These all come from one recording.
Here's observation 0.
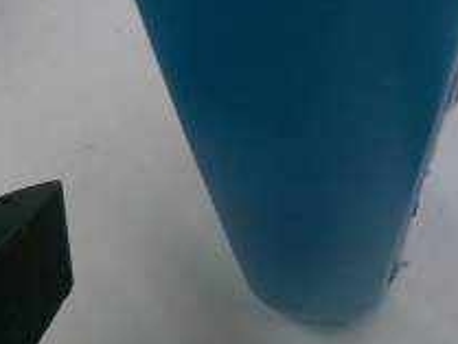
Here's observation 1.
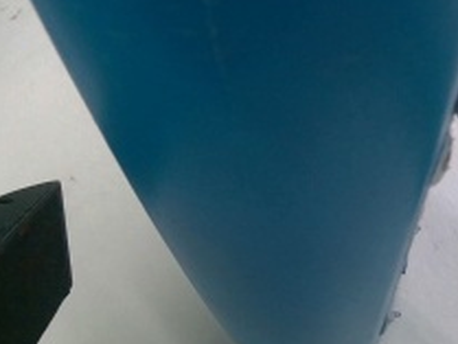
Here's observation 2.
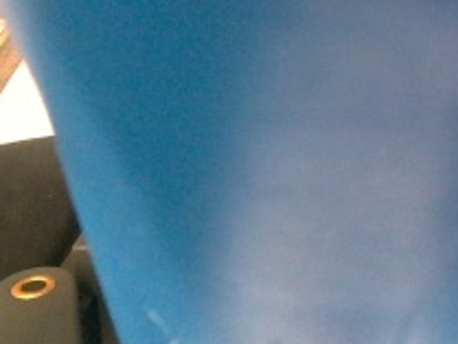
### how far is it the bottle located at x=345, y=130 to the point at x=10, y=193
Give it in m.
Looks like 0.414 m.

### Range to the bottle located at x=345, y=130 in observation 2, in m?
Looks like 0.042 m.

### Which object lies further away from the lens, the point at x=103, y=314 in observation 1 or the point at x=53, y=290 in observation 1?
It's the point at x=103, y=314 in observation 1.

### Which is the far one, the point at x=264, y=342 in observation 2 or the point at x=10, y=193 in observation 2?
Farther: the point at x=10, y=193 in observation 2

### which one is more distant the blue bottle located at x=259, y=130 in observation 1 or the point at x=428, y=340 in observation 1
I think the point at x=428, y=340 in observation 1.

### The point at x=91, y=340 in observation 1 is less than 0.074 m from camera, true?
no

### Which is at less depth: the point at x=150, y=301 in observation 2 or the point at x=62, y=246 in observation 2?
Should be the point at x=150, y=301 in observation 2.

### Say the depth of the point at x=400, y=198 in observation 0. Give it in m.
Looks like 0.076 m.

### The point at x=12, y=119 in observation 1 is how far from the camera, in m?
Roughly 0.205 m.

